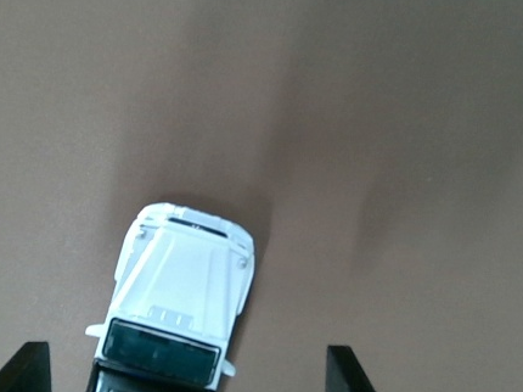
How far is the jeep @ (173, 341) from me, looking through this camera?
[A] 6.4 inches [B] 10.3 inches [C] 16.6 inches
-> A
